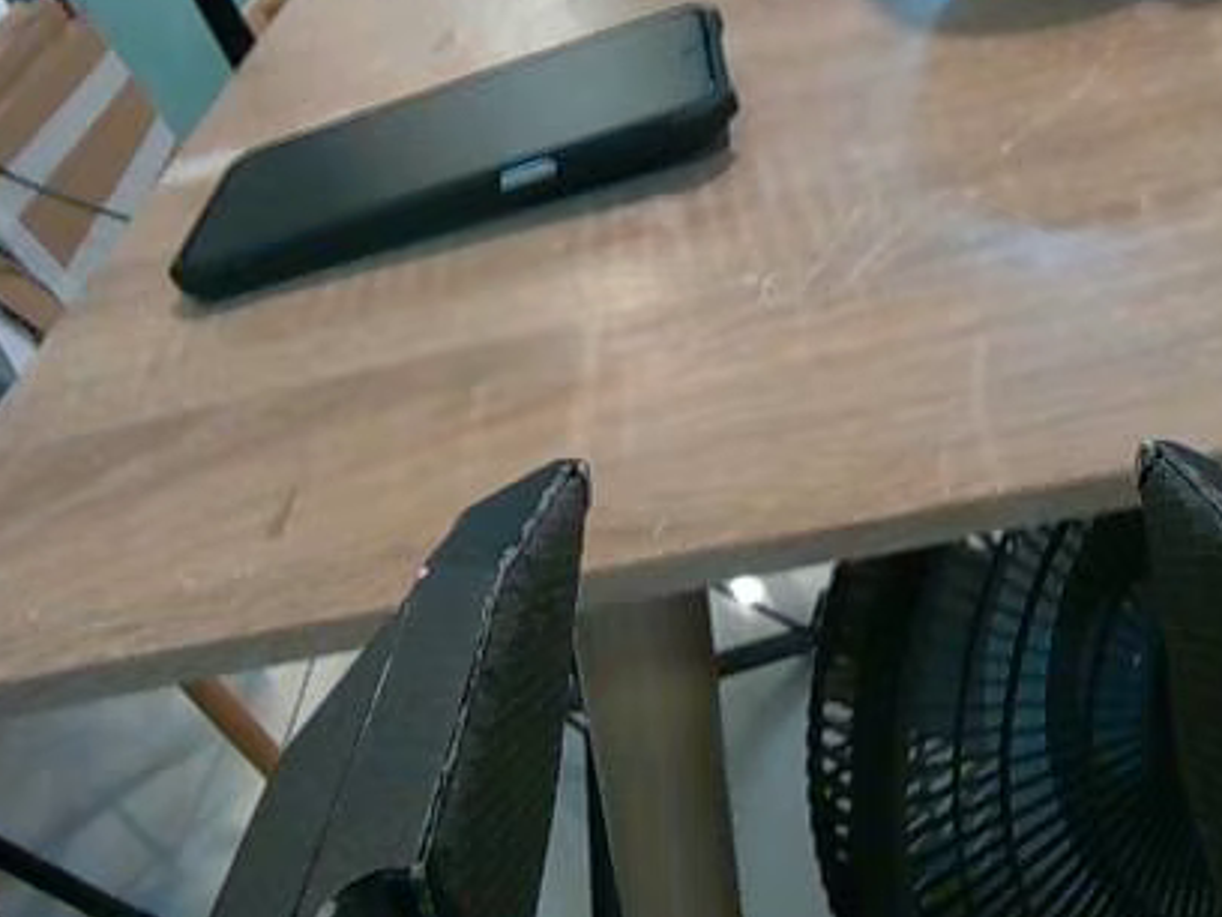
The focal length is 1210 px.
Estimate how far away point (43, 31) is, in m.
0.862
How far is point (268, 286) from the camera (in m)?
0.336
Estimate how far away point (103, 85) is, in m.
0.904
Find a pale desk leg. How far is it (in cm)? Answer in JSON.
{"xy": [648, 669], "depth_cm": 39.7}
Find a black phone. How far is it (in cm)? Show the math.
Position in the image: (627, 91)
Edges: (181, 249), (727, 67)
Apparent size = sqrt((727 - 181)^2 + (249 - 67)^2) = 576 px
Actual size ≈ 16.5 cm
Distance = focal length * actual size / apparent size = 1210 * 16.5 / 576 = 34.7 cm
